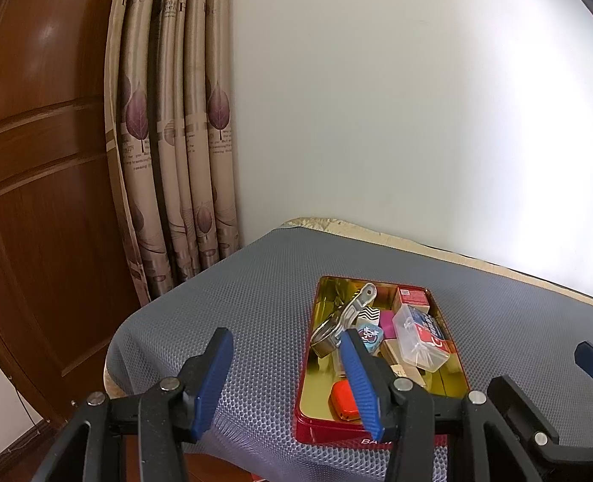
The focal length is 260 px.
> Guess how far the point at [171, 231] is from the lens. Round it.
around 29 in
> Ranking the point at [275, 456] and the point at [262, 194] by distance from the camera, which comes out farther?
the point at [262, 194]
> depth of the point at [437, 299]
Round it.
around 17 in
> What's the depth to the point at [206, 225]? Round it.
around 33 in
> Work out how far the point at [319, 387] is from the camera's viewpoint. Round it.
around 10 in
> What depth would a depth sensor at the camera report for the point at [253, 399]? Round it.
around 10 in
